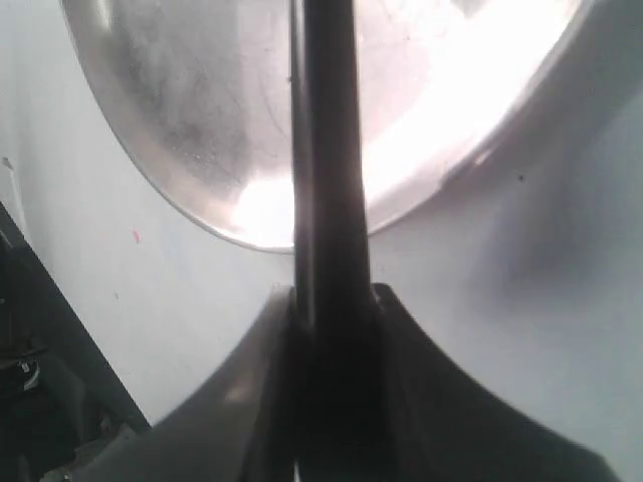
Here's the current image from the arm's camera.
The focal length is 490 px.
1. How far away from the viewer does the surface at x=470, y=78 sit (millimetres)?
about 120 mm
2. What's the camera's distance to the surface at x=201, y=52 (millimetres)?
about 197 mm
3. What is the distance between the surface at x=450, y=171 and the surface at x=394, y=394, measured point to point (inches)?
about 2.7 in
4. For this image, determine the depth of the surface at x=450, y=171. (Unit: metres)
about 0.126 m
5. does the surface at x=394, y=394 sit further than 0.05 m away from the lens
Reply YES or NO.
YES
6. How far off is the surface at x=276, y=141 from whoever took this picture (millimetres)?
about 176 mm
